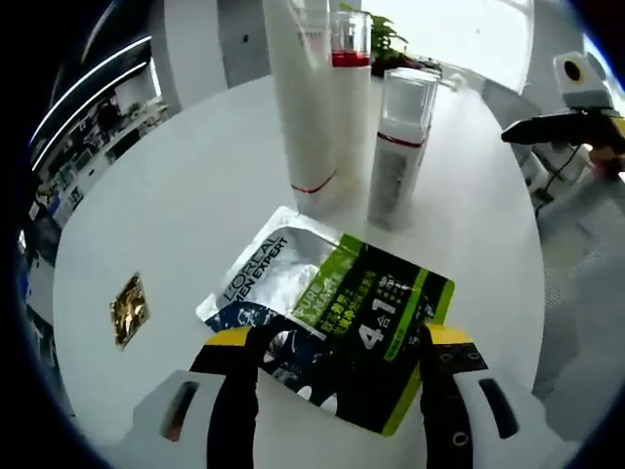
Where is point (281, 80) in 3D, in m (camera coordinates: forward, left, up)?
(0.082, 0.027, 0.084)

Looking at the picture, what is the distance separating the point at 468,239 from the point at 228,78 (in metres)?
3.497

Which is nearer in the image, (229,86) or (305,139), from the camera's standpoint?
(305,139)

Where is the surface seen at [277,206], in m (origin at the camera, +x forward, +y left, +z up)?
(0.189, 0.052, 0.032)

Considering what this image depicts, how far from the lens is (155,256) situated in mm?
158

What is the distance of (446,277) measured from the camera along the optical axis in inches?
5.58

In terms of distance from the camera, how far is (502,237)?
0.162m

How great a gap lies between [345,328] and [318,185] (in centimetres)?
10.2

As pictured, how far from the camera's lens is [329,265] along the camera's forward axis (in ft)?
0.482

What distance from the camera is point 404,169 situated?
0.116 metres

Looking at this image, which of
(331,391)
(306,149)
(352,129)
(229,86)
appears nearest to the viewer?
(331,391)

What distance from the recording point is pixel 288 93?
8.9 centimetres

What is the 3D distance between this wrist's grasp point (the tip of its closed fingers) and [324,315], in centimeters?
0.4

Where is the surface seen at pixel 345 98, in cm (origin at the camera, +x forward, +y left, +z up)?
(12.0, -0.9, 10.0)

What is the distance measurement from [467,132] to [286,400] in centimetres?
50.4

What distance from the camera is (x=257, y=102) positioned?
45.0cm

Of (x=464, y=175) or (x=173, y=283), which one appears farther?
(x=464, y=175)

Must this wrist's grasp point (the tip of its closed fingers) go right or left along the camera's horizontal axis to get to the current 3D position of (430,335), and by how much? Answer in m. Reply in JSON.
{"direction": "right", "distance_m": 0.055}

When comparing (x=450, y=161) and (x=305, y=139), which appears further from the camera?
(x=450, y=161)

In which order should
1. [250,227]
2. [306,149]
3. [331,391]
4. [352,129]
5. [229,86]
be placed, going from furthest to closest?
[229,86] > [250,227] > [352,129] > [306,149] > [331,391]

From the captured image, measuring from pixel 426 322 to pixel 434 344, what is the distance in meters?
0.041

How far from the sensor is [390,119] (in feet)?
0.323

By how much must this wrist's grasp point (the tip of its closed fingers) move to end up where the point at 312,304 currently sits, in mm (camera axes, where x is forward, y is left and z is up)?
(5, 11, 9)

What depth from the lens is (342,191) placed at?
0.182 meters

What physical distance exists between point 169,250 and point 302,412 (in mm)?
188

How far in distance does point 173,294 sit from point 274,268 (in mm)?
99

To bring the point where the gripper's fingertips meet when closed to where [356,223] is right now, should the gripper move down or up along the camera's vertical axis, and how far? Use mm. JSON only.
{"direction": "up", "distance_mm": 65}
